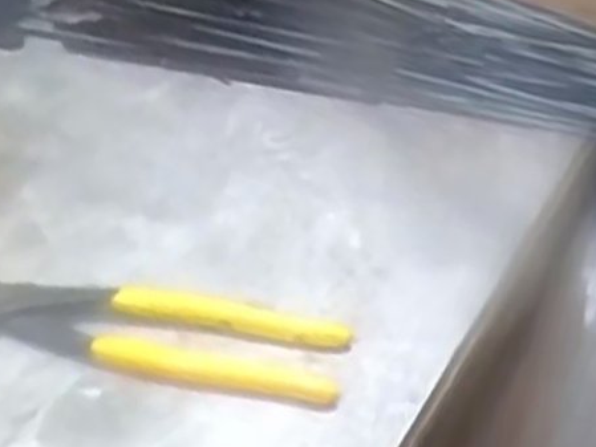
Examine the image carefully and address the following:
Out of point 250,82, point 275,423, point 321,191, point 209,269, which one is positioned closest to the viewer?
point 275,423

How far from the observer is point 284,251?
532 mm

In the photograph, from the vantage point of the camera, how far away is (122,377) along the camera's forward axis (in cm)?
44.2

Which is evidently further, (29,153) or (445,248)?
(29,153)

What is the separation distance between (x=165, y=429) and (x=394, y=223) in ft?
0.637

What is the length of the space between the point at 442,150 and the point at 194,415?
0.285 meters

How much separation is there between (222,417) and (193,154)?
0.223 meters

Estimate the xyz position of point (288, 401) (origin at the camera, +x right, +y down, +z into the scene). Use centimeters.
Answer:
(-0.4, 7.3, 43.5)

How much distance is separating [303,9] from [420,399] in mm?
392

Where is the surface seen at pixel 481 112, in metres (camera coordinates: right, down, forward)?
(0.119, -0.072, 0.684)

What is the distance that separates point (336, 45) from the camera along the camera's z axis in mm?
737

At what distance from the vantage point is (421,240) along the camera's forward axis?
55.2 centimetres

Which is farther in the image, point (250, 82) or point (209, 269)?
point (250, 82)

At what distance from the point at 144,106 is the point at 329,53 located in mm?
142

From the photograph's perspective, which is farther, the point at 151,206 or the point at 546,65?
the point at 546,65

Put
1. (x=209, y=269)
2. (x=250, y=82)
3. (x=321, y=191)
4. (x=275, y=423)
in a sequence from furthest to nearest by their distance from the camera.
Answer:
(x=250, y=82) > (x=321, y=191) > (x=209, y=269) > (x=275, y=423)

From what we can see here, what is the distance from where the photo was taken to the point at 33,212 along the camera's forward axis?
0.550 metres

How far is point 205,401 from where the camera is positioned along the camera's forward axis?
0.433m

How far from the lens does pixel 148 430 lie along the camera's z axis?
42.1 cm

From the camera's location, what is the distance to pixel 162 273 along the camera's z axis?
0.509 metres

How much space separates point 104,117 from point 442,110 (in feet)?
0.710

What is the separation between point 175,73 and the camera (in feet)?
2.302

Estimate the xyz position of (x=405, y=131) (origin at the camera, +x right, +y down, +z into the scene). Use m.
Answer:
(0.068, -0.058, 0.663)
